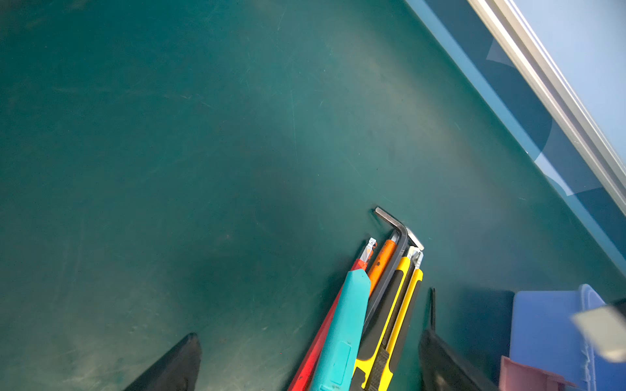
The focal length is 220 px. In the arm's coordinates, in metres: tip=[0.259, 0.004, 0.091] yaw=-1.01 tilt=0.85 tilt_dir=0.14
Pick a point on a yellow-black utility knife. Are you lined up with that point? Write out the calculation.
Yellow-black utility knife: at (390, 325)
Where the gripper would land, going straight down: (262, 310)
Gap right in the image ≈ 0.106 m
Gap up in the image ≈ -0.014 m
Image right, in the arm's axes = (cos(yaw), sin(yaw)) = (cos(-1.01), sin(-1.01)) = (0.532, -0.847)
Image up, in the arm's axes = (-sin(yaw), cos(yaw)) = (0.847, 0.532)
Move = gap right · image right + gap up · image up = 0.106 · (0.532, -0.847) + (-0.014) · (0.847, 0.532) = (0.045, -0.097) m
Goal = tip + move = (0.259, 0.004) + (0.045, -0.097) = (0.304, -0.093) m
Length of the move = √(0.045² + (-0.097)²) = 0.107 m
Lined up (within 0.02 m)? 0.107 ≥ 0.02, so no
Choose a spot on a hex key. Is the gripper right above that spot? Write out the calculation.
Hex key: at (402, 228)
Where the gripper would land, going straight down: (262, 310)
Gap right in the image ≈ 0.136 m
Gap up in the image ≈ 0.066 m
Image right, in the arm's axes = (cos(yaw), sin(yaw)) = (cos(-1.01), sin(-1.01)) = (0.532, -0.847)
Image up, in the arm's axes = (-sin(yaw), cos(yaw)) = (0.847, 0.532)
Move = gap right · image right + gap up · image up = 0.136 · (0.532, -0.847) + 0.066 · (0.847, 0.532) = (0.128, -0.080) m
Goal = tip + move = (0.259, 0.004) + (0.128, -0.080) = (0.387, -0.076) m
Length of the move = √(0.128² + (-0.080)²) = 0.151 m
Lined up (within 0.02 m)? 0.151 ≥ 0.02, so no
